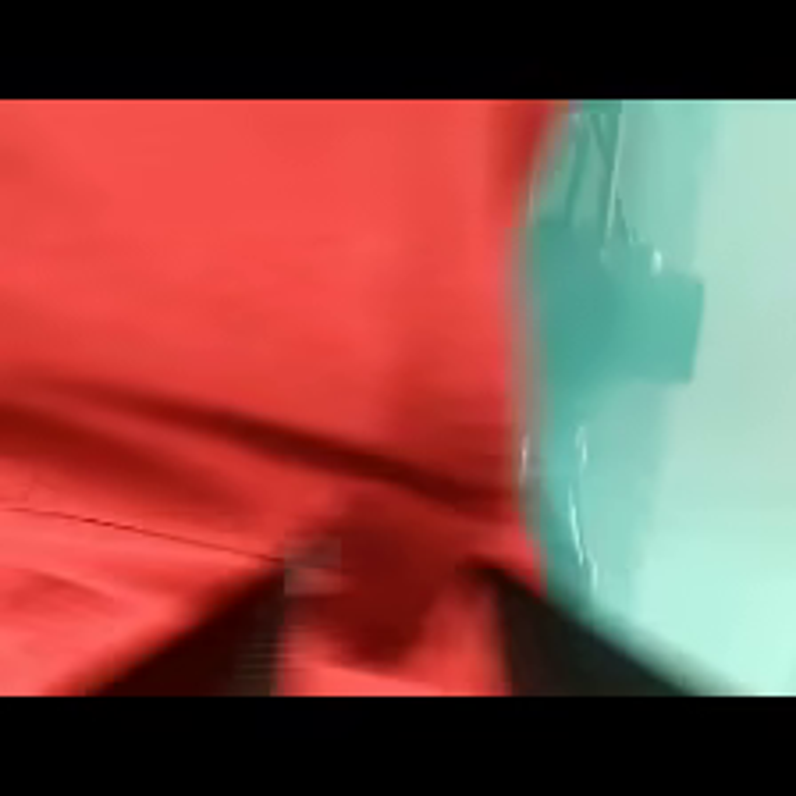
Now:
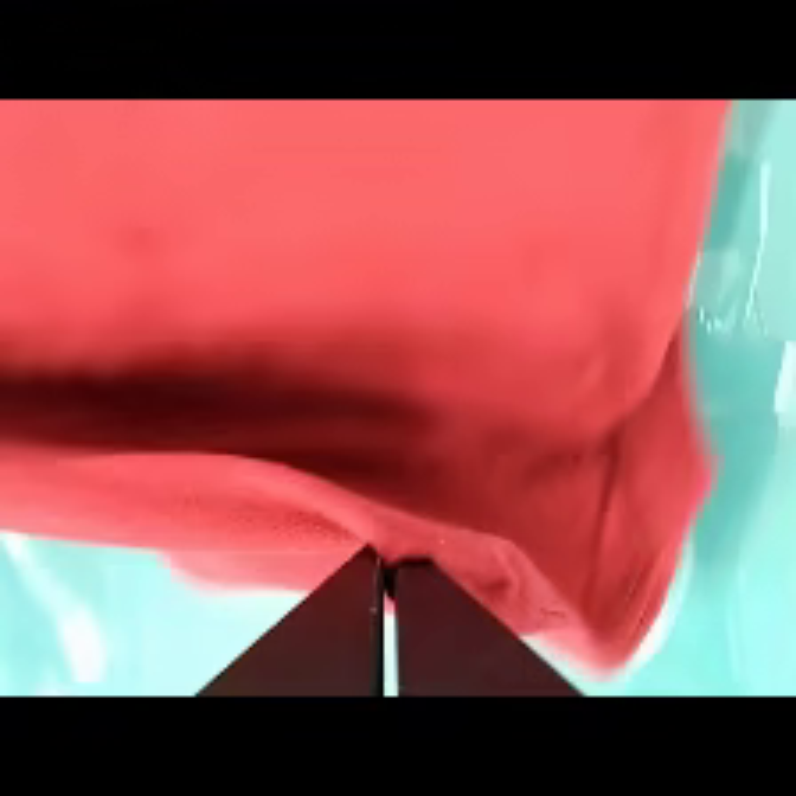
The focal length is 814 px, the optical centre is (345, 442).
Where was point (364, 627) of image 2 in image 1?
on the gripper
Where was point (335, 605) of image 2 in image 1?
on the gripper
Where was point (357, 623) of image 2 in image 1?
on the gripper
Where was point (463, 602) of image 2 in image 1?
on the gripper
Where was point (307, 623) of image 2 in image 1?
on the gripper
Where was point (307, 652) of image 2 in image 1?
on the gripper
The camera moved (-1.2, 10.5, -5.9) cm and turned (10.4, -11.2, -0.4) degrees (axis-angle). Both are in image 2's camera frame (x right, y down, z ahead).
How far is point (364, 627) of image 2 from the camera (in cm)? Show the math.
Same point in image 1: it moves with the camera, so can't triangulate
Estimated depth ≈ 12.7 cm
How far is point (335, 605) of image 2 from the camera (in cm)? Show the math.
Same point in image 1: it moves with the camera, so can't triangulate
Estimated depth ≈ 13.3 cm
